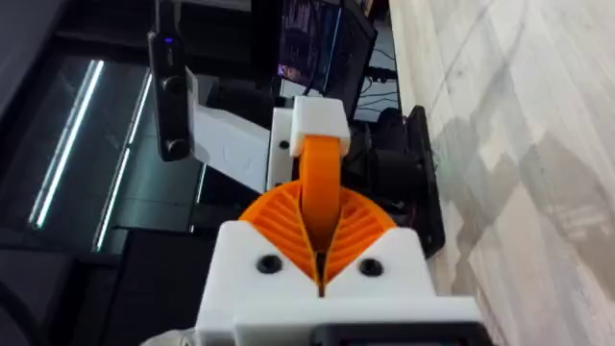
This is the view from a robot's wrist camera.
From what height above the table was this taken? around 188 mm
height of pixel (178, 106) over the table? around 284 mm
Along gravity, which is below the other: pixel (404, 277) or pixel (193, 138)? pixel (404, 277)
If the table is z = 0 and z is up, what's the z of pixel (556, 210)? around 0 mm
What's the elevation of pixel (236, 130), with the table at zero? around 228 mm
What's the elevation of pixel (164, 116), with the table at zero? around 297 mm
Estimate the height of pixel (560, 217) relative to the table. around 0 mm
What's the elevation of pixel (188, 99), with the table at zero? around 276 mm
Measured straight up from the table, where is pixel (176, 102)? around 286 mm
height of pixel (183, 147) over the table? around 280 mm
